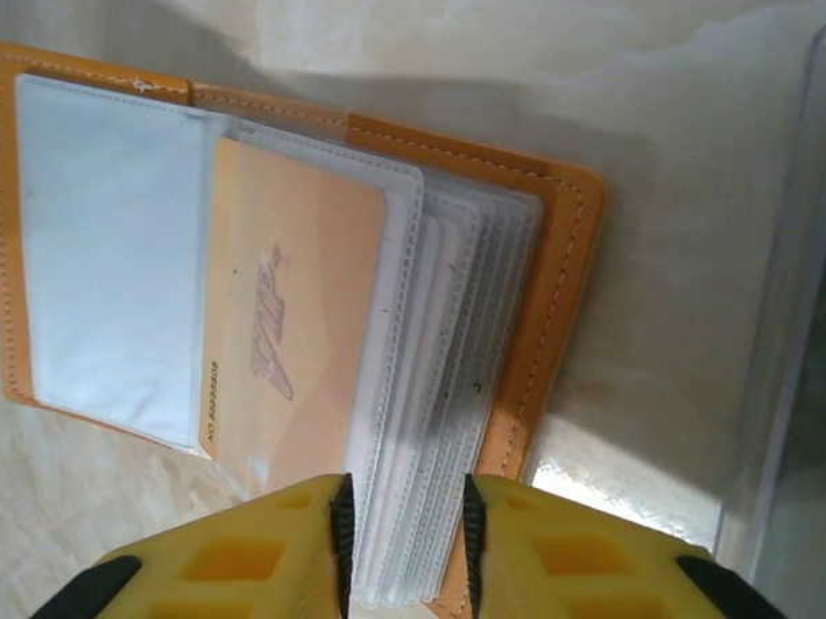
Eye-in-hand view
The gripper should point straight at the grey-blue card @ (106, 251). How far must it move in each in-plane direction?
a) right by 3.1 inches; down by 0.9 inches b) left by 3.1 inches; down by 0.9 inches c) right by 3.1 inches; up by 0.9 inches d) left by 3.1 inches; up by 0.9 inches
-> d
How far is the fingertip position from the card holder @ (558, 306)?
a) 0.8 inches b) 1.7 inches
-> b
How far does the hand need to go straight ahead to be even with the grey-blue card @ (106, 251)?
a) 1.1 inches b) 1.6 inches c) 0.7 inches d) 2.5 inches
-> d
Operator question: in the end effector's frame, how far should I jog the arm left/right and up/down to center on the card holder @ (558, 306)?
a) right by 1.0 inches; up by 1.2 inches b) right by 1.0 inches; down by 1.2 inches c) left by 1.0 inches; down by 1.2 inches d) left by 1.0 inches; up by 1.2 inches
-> a
